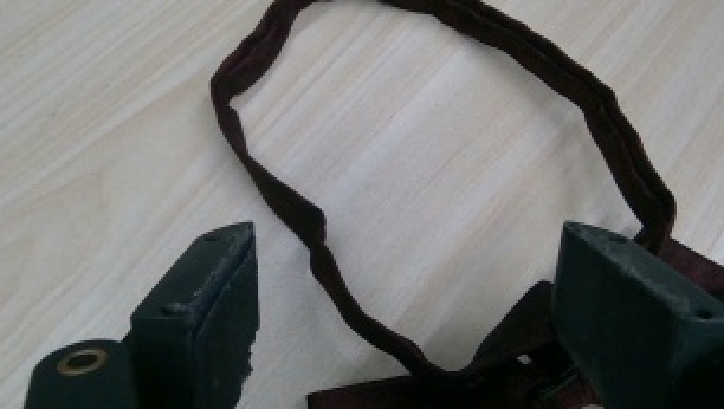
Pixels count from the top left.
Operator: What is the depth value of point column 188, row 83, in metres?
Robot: 0.186 m
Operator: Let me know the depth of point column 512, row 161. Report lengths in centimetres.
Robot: 16.7 cm
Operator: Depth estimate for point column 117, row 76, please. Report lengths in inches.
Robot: 7.4 in
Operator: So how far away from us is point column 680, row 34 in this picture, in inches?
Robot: 7.4 in
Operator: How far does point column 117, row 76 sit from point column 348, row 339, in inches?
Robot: 5.1 in
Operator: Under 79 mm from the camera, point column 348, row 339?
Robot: no
